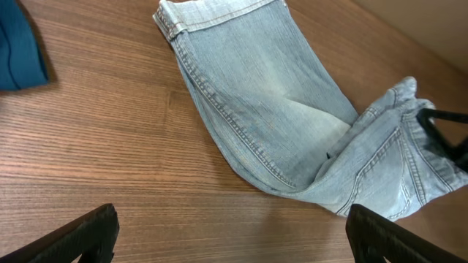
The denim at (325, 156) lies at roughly 331 millimeters from the camera.
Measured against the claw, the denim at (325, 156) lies right.
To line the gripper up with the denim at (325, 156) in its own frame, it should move 128 millimeters right and 104 millimeters down.
